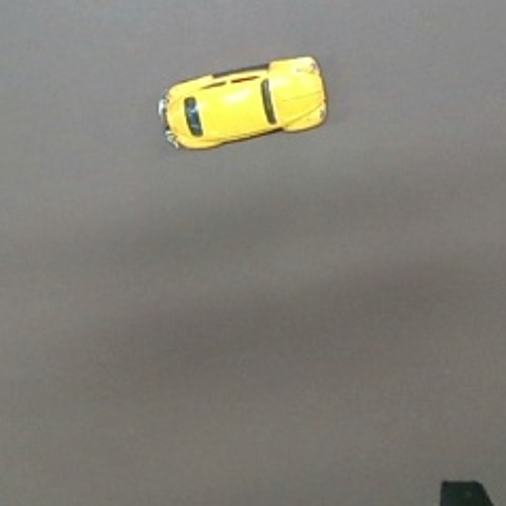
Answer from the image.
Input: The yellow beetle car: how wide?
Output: approximately 4.4 centimetres
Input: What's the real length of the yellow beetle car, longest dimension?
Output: approximately 11.1 centimetres
